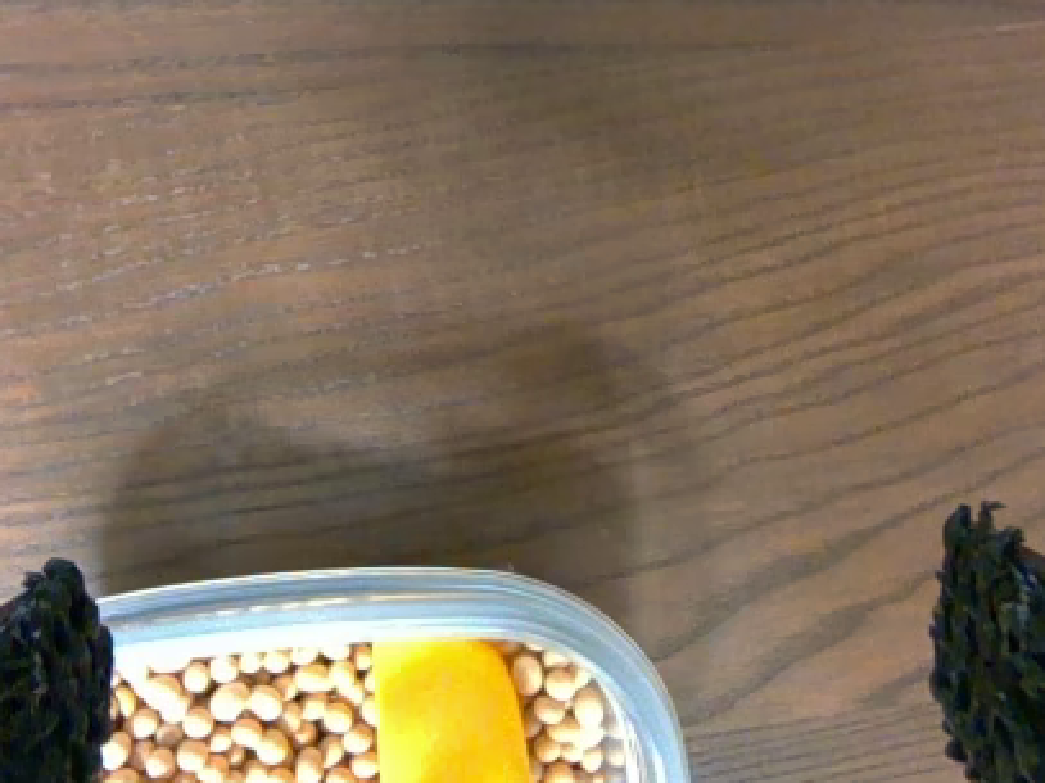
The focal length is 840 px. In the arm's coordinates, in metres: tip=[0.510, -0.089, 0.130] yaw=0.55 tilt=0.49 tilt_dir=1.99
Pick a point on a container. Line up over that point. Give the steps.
Container: pixel (358, 604)
Where the gripper would land: (463, 482)
Error right in the picture ≈ -0.022 m
Error up in the picture ≈ -0.015 m
Picture right, in the arm's axes = (cos(yaw), sin(yaw)) = (cos(0.55), sin(0.55)) = (0.853, 0.523)
Picture up, in the arm's axes = (-sin(yaw), cos(yaw)) = (-0.523, 0.853)
Move = error right × picture right + error up × picture up = -0.022 × (0.853, 0.523) + (-0.015) × (-0.523, 0.853) = (-0.011, -0.024) m
New position = tip + move = (0.510, -0.089) + (-0.011, -0.024) = (0.499, -0.113) m
Distance to move = √((-0.011)² + (-0.024)²) = 0.026 m
Lined up to begin with (within 0.02 m)? 0.026 ≥ 0.02, so no
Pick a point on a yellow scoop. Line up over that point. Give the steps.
Yellow scoop: pixel (448, 707)
Where the gripper would land: (463, 482)
Error right in the picture ≈ -0.005 m
Error up in the picture ≈ -0.038 m
Picture right, in the arm's axes = (cos(yaw), sin(yaw)) = (cos(0.55), sin(0.55)) = (0.853, 0.523)
Picture up, in the arm's axes = (-sin(yaw), cos(yaw)) = (-0.523, 0.853)
Move = error right × picture right + error up × picture up = -0.005 × (0.853, 0.523) + (-0.038) × (-0.523, 0.853) = (0.016, -0.035) m
New position = tip + move = (0.510, -0.089) + (0.016, -0.035) = (0.526, -0.124) m
Distance to move = √(0.016² + (-0.035)²) = 0.038 m
Lined up to begin with (within 0.02 m)? 0.038 ≥ 0.02, so no
